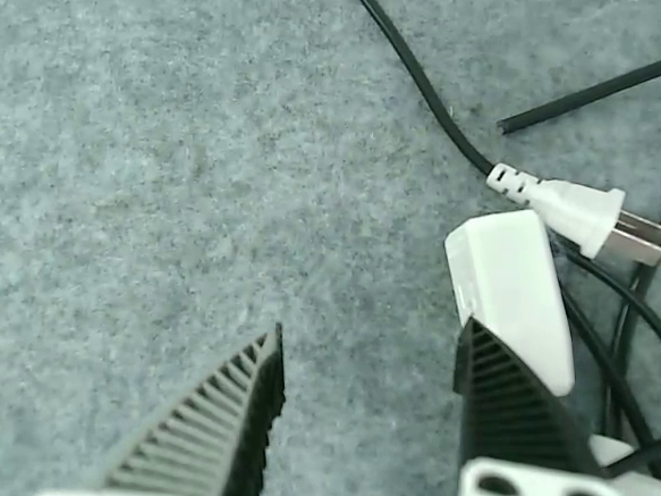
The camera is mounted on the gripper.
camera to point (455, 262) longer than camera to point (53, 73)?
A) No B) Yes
A)

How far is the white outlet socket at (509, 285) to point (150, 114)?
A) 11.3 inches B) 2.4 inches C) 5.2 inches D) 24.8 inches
C)

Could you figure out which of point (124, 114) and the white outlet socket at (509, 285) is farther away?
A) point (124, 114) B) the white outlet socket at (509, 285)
A)

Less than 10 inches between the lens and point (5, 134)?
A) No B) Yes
B)

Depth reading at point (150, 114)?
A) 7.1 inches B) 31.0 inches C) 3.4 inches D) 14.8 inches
A)

